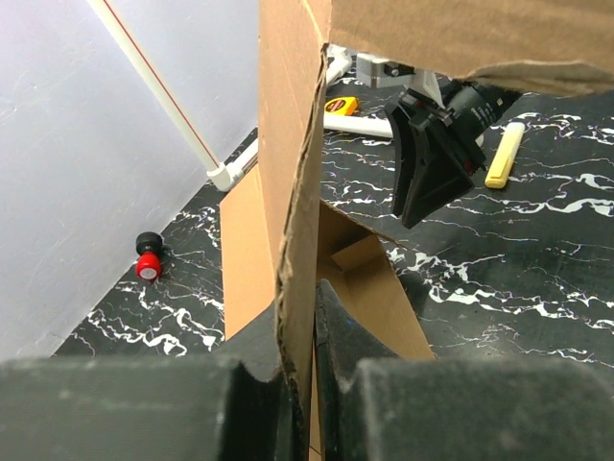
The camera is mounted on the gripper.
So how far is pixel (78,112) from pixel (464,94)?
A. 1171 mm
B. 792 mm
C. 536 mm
C. 536 mm
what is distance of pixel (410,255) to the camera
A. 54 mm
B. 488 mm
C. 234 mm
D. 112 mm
B. 488 mm
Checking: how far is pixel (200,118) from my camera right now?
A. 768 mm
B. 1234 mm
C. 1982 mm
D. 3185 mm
A. 768 mm
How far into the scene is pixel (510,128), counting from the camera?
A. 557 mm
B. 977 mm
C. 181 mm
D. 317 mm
A. 557 mm
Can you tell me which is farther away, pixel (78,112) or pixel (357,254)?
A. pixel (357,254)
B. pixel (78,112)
B. pixel (78,112)
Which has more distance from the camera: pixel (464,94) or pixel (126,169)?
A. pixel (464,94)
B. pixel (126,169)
B. pixel (126,169)
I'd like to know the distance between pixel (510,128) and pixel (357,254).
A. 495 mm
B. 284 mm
B. 284 mm
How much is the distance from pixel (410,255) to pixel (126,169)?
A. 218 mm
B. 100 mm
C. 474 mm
C. 474 mm
